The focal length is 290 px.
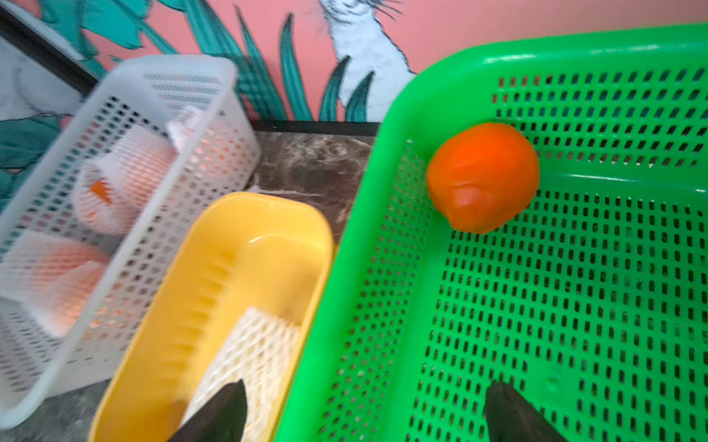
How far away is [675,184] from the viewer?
0.668 ft

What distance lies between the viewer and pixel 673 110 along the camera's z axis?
0.181 meters

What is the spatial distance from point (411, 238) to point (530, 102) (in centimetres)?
12.5

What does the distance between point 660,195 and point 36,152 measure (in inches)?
31.77

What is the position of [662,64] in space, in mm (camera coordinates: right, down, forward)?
(175, -83, 163)

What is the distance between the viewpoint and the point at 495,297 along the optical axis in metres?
0.221

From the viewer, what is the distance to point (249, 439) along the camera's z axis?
203 mm

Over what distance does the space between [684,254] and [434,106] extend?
19.3 cm

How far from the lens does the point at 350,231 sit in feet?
0.603

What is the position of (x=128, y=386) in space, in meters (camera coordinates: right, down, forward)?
(-0.196, 0.135, 0.259)

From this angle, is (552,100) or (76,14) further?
(76,14)

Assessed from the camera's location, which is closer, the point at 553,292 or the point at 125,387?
the point at 553,292

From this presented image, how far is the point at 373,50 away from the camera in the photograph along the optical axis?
0.296m

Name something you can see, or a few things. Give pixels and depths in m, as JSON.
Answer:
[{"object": "bare orange", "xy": [483, 176], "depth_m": 0.195}, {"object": "green basket", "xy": [628, 45], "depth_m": 0.166}]

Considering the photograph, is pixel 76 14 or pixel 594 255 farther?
pixel 76 14

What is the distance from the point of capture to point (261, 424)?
0.205m

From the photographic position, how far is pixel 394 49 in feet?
0.940

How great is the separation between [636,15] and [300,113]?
350 millimetres
